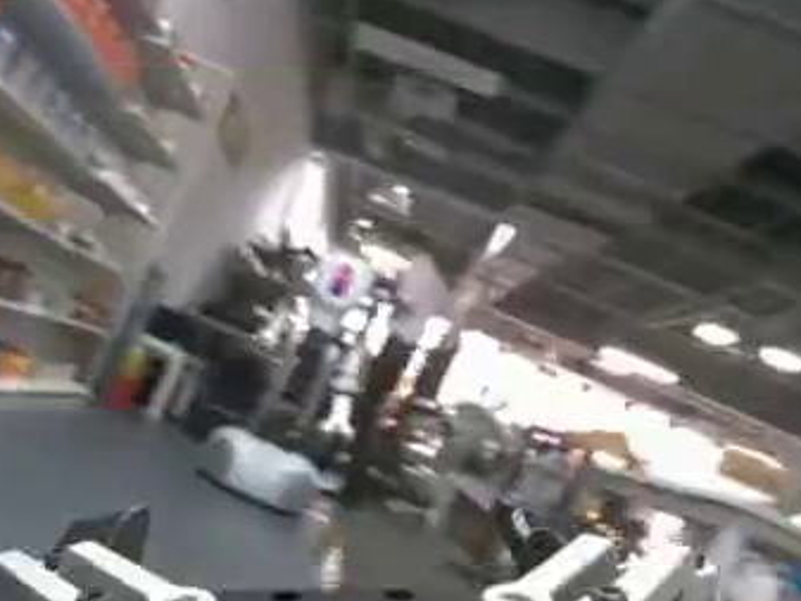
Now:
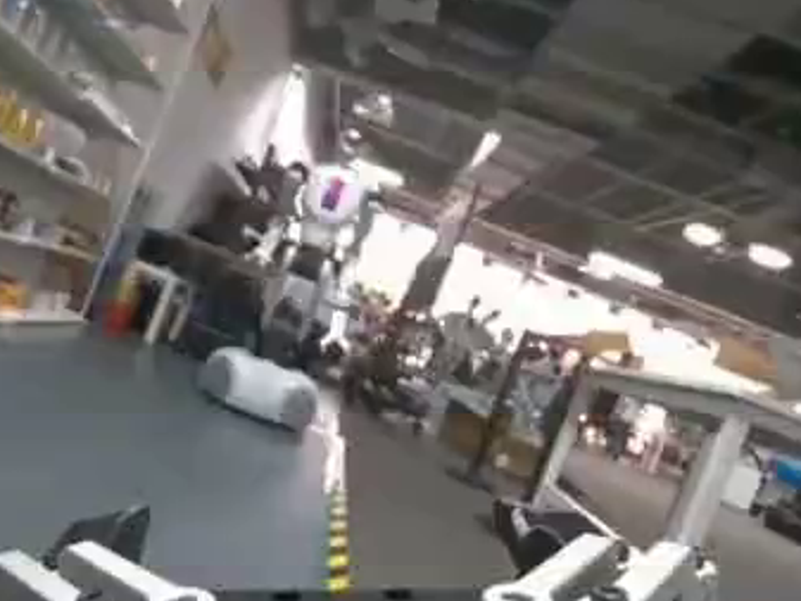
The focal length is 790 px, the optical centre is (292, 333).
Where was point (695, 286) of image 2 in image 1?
[709, 385]
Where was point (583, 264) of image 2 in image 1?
[596, 359]
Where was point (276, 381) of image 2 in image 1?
[277, 463]
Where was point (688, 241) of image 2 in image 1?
[702, 340]
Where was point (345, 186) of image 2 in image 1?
[353, 272]
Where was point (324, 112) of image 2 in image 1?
[341, 199]
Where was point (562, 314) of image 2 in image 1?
[572, 410]
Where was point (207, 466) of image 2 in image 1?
[198, 549]
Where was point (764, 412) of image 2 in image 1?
[762, 522]
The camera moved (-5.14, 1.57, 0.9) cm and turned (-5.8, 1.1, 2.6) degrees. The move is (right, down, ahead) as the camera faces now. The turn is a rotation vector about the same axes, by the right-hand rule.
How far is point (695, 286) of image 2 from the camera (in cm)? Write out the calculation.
In image 1: (709, 385)
Lens distortion: small
With the camera's turn undone = (709, 385) rotated by (5.8, -1.1, -2.6) degrees = (690, 286)
Disparity in x = 690 − 695 = -5 px, too small to triangulate
Depth by eye ≈ 700.2 cm
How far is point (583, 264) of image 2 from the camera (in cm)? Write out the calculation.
In image 1: (596, 359)
Lens distortion: small
With the camera's turn undone = (596, 359) rotated by (5.8, -1.1, -2.6) degrees = (579, 266)
Disparity in x = 579 − 583 = -4 px, too small to triangulate
Depth by eye ≈ 699.3 cm
